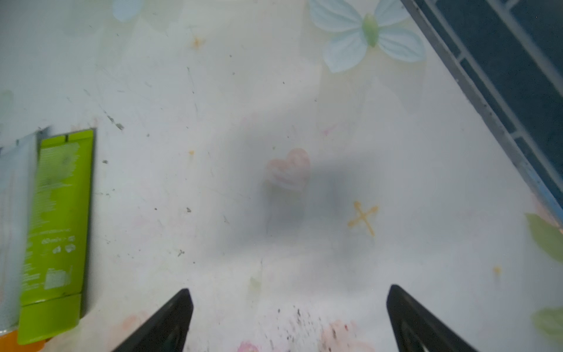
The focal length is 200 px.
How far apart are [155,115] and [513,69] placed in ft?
1.058

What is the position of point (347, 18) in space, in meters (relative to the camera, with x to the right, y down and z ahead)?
(0.062, -0.143, 0.188)

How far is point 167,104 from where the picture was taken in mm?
186

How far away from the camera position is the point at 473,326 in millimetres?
139

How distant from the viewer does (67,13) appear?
0.216m

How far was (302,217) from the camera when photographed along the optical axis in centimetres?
15.9

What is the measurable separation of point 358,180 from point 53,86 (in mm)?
310

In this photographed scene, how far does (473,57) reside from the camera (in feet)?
0.626

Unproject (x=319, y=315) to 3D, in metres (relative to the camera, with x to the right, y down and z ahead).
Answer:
(0.028, 0.093, 0.146)

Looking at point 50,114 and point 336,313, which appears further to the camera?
point 50,114

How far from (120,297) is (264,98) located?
0.195m

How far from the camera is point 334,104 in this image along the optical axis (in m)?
0.174

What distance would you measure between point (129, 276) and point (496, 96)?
352 mm

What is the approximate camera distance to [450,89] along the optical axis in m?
0.171

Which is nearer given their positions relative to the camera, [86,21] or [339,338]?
[339,338]

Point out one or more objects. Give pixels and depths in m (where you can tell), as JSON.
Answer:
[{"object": "lime-green tube", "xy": [58, 232], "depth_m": 0.149}, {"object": "white tube", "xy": [12, 213]}]

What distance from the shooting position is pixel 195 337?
14.9 cm

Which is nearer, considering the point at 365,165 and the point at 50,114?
the point at 365,165
